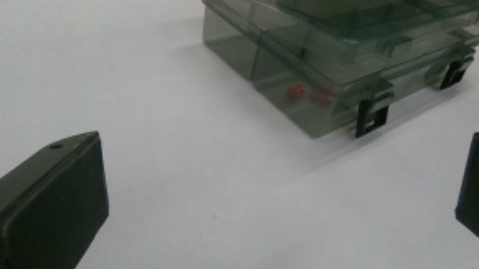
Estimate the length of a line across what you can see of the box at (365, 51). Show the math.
True size ≈ 20.6 cm
Opposite edges: (213, 51), (474, 51)
Size in pixels = 474 - 213 = 261 px
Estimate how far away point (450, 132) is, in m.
0.246
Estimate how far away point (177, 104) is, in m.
0.219
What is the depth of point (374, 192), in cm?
19.2
